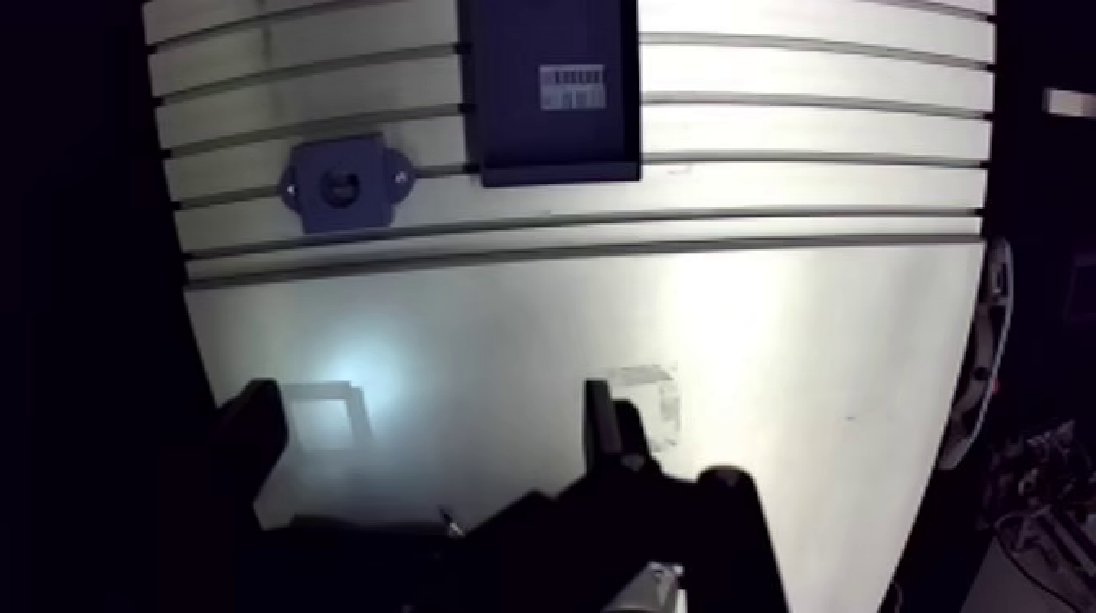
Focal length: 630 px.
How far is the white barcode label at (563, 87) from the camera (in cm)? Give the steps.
Actual span ~ 5.0 cm
Opposite edges: (540, 87), (604, 87)
Apparent span = 604 - 540 = 64 px
Distance from the camera = focal length * actual span / apparent span = 630 * 5.0 / 64 = 49.2 cm
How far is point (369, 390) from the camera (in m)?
0.568
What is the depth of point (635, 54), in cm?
44.2
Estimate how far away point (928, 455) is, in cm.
62.3
